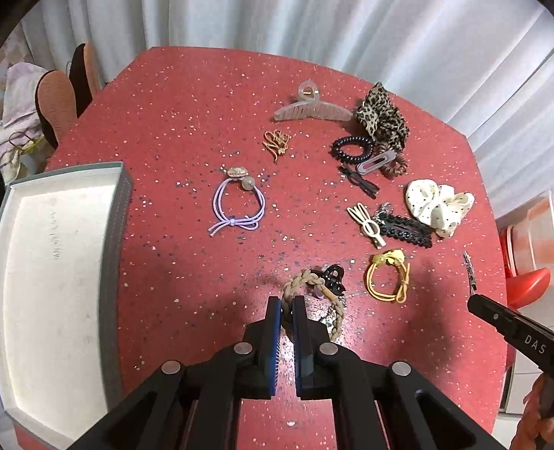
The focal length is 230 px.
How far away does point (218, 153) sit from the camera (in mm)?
243

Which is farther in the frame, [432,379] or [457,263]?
[457,263]

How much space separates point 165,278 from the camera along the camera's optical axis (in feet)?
0.598

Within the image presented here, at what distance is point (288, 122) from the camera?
28.1 centimetres

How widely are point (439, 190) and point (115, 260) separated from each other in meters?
0.390

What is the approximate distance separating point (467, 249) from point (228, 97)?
1.359ft

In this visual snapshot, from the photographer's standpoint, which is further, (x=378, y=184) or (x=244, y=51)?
(x=244, y=51)

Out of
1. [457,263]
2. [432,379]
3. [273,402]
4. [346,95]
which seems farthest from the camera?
[346,95]

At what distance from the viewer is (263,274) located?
0.654ft

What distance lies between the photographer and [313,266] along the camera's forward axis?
210mm

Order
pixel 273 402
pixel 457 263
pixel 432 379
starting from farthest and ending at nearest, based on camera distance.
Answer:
pixel 457 263 → pixel 432 379 → pixel 273 402

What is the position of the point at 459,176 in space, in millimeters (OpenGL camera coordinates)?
(338, 99, -332)

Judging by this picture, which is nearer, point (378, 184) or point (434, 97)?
point (378, 184)

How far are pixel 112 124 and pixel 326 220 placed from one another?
306 mm

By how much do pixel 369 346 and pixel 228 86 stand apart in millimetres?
377

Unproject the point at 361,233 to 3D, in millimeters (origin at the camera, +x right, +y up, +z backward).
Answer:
(89, -8, -234)

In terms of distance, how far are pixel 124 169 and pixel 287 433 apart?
0.929 ft

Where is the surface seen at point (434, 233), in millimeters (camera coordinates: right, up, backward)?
(207, -7, -258)

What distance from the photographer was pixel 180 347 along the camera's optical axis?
6.35 inches

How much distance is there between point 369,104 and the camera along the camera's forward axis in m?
0.302

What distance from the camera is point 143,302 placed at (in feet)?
0.558

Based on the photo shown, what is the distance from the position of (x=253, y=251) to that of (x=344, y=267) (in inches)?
3.47

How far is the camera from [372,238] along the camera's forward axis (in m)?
0.231
